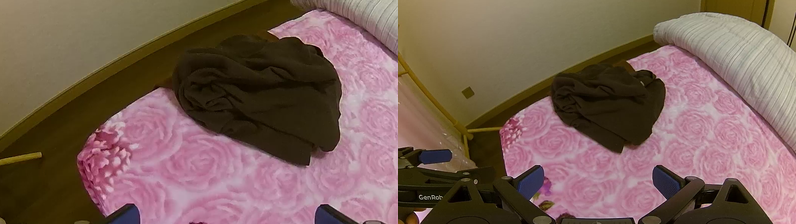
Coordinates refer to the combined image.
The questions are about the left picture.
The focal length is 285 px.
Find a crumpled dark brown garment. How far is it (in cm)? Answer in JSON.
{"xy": [263, 94], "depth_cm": 40.2}
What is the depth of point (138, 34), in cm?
128.7
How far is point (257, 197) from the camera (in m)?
0.39
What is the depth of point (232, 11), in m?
1.58
